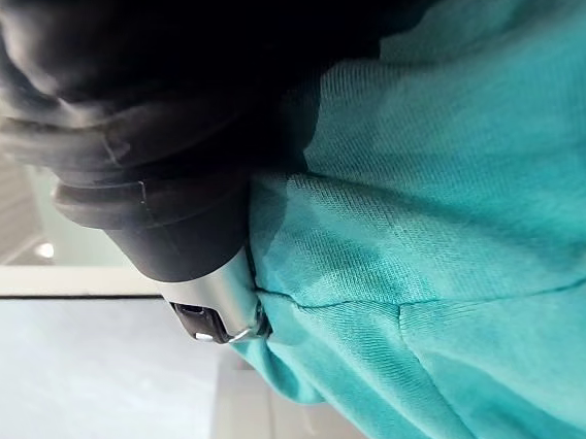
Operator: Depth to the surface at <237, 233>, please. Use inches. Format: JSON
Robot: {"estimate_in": 2.7}
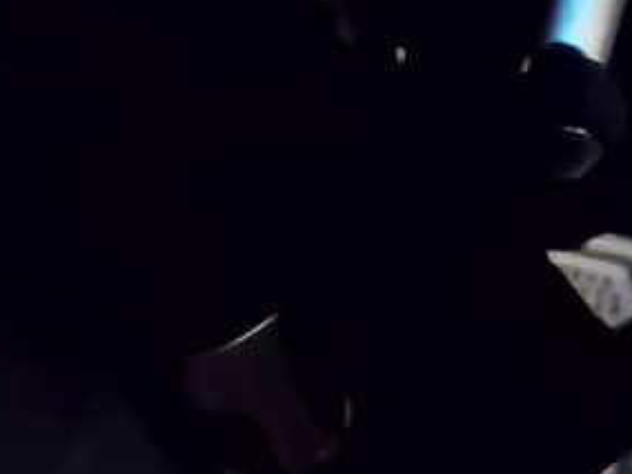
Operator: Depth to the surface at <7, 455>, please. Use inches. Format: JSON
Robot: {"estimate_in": 2.3}
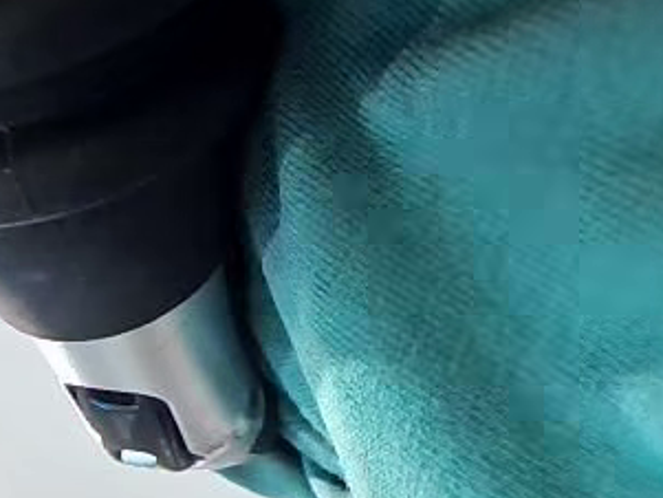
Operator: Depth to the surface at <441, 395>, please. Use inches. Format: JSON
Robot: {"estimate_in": 2.6}
